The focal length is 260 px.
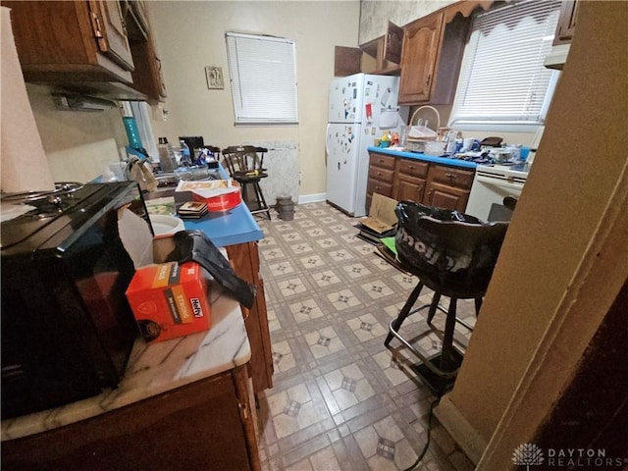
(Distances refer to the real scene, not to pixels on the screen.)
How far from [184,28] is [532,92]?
3.32 metres

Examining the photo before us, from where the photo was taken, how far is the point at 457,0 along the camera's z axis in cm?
216

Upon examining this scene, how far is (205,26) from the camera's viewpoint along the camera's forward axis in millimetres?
2729

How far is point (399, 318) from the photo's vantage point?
132cm

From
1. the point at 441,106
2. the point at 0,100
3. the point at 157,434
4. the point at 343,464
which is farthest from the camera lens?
the point at 441,106

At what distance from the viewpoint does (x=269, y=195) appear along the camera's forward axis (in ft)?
11.8

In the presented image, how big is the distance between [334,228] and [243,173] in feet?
4.05

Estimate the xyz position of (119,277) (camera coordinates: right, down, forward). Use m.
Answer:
(-0.35, 0.07, 0.46)

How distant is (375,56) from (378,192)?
1914 mm

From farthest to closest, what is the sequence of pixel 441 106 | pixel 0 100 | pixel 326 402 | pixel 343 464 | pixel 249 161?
pixel 249 161, pixel 441 106, pixel 326 402, pixel 343 464, pixel 0 100

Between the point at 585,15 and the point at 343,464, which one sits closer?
the point at 585,15

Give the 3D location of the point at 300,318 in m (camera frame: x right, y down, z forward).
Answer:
(-0.09, 0.53, 1.65)

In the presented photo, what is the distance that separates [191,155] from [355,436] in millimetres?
2461

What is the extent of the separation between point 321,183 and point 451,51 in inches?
82.3

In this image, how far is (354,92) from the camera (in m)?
2.77

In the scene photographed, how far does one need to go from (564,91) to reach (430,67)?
2.24 m

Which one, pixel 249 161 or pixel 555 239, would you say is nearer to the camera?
pixel 555 239

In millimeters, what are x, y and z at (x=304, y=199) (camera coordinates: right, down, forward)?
(-140, -537, 3828)

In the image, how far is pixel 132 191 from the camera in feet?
2.02

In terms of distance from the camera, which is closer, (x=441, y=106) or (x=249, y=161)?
(x=441, y=106)

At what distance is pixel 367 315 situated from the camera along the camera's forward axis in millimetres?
1660

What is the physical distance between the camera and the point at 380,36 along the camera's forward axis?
3.02 m

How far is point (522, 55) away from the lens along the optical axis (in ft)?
6.72
